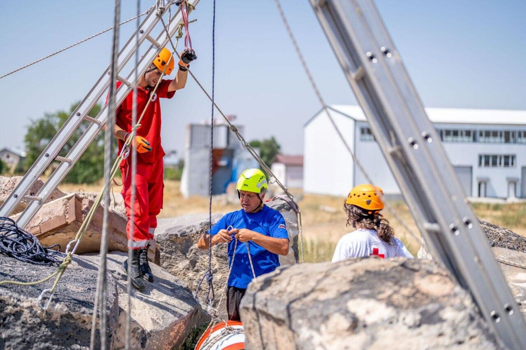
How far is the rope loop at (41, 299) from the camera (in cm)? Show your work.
Endpoints: (51, 289), (40, 307)
True size ≈ 13.4 cm
Size in pixels = √((51 − 40)² + (307 − 289)²) = 21 px
Focal length ≈ 550 px
Distance from the camera = focal length × true size ÷ size in pixels = 550 × 13.4 ÷ 21 = 351.0 cm
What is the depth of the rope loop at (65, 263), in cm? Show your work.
Endpoints: (71, 253), (60, 271)
True size ≈ 13.7 cm
Size in pixels = √((71 − 60)² + (271 − 253)²) = 21 px
Distance from the camera = focal length × true size ÷ size in pixels = 550 × 13.7 ÷ 21 = 358.8 cm
